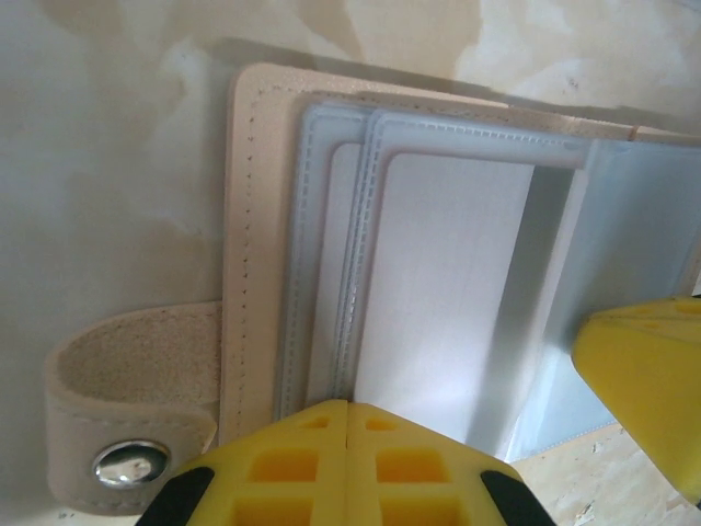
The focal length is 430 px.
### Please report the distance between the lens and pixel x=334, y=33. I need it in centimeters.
I'd say 7.5 cm.

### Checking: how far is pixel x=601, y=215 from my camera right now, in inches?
About 4.6 in.

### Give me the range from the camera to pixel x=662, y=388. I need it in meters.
I'd say 0.095 m.

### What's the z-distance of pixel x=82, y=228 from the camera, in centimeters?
Roughly 6.7 cm from the viewpoint.

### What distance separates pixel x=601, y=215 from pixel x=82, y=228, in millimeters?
Somewhere around 122 mm.

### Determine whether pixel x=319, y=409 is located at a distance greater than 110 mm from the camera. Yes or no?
No

